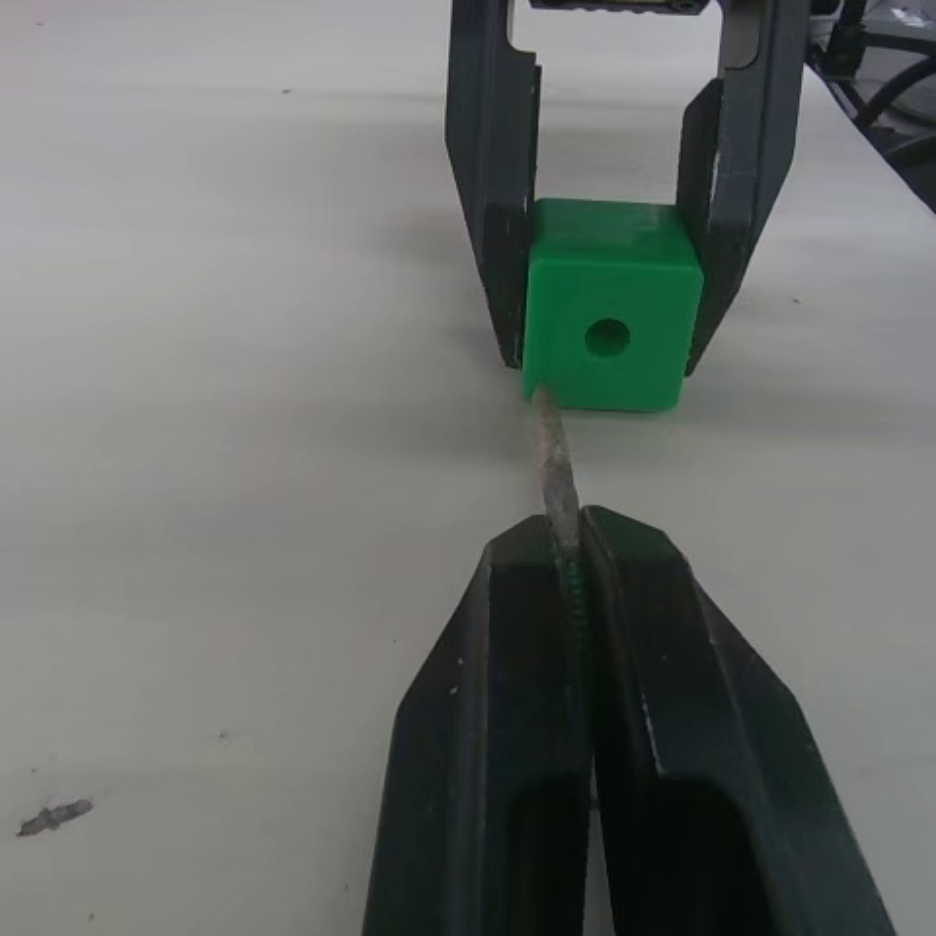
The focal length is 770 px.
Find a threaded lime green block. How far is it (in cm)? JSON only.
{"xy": [613, 264], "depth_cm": 12.0}
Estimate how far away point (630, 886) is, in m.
0.07
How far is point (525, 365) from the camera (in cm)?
13.3
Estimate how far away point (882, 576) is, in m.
0.11
